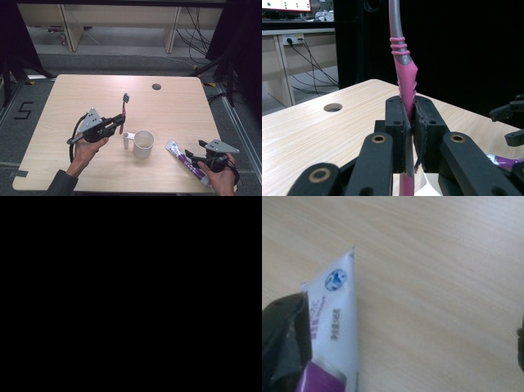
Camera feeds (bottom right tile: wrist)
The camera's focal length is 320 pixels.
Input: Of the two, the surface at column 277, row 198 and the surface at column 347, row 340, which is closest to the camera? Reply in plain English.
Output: That's the surface at column 347, row 340.
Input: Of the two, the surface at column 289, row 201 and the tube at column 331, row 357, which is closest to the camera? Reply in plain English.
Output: That's the tube at column 331, row 357.
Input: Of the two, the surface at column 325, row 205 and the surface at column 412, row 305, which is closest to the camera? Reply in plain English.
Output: That's the surface at column 412, row 305.
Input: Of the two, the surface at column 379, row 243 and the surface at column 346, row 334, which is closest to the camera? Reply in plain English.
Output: That's the surface at column 346, row 334.
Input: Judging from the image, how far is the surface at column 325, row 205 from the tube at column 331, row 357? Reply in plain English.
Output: That's roughly 0.148 meters.
